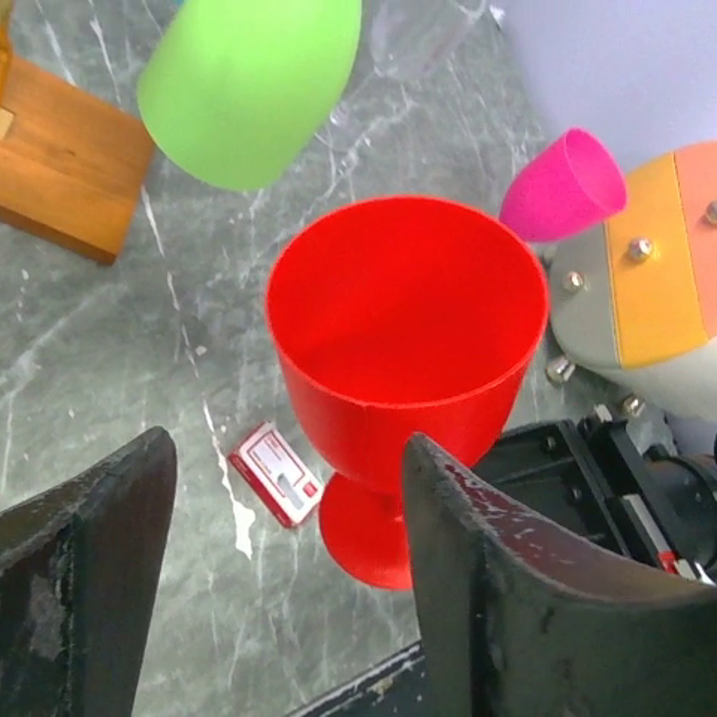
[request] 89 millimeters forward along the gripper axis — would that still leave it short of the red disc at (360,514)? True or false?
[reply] False
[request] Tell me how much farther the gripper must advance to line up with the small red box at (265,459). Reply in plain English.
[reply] Along the gripper's pointing direction, the small red box at (265,459) lies ahead of the fingertips by 154 millimeters.
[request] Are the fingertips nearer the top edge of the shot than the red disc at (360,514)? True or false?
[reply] True.
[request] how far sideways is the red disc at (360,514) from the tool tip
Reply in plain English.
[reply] The side-to-side move that centers the gripper on the red disc at (360,514) is 28 millimeters right.
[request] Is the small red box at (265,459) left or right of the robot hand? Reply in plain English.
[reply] The small red box at (265,459) lies to the gripper's left.
